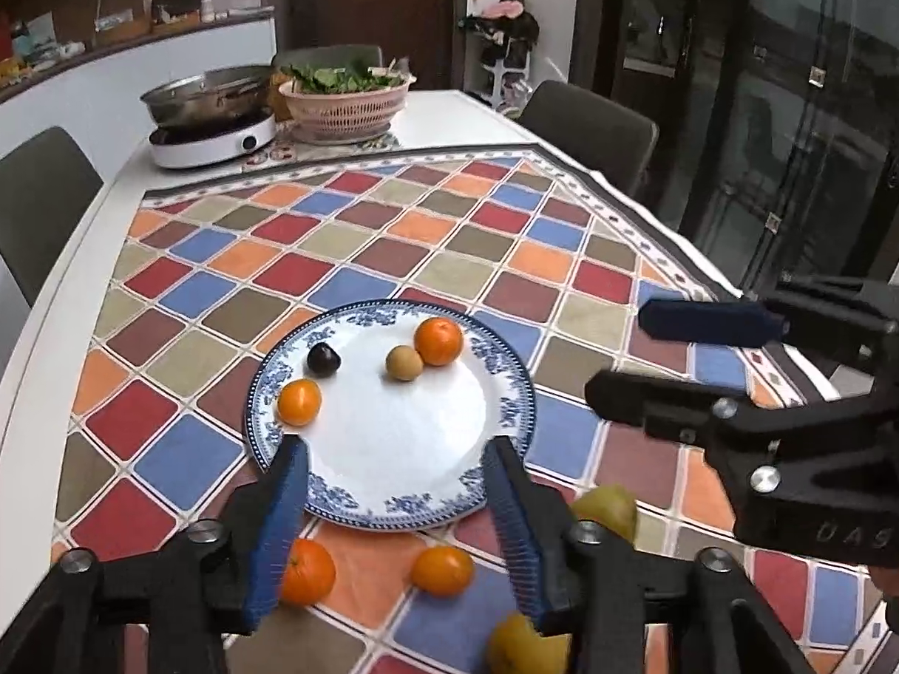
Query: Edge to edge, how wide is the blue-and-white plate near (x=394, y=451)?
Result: 21.2 centimeters.
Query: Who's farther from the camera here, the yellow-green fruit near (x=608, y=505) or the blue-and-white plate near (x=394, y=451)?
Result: The blue-and-white plate.
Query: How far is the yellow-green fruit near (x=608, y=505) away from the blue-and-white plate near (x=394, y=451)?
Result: 14.9 centimeters.
